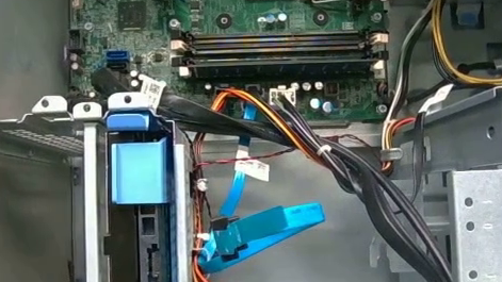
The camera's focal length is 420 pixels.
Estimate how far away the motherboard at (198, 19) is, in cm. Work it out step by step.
True size ≈ 24.5 cm
Endpoints: (70, 19), (386, 19)
Apparent size = 386 − 70 = 316 px
Depth = focal length × true size ÷ apparent size = 420 × 24.5 ÷ 316 = 32.6 cm
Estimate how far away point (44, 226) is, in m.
0.277
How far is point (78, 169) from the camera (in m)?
0.336
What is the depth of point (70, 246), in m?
0.326
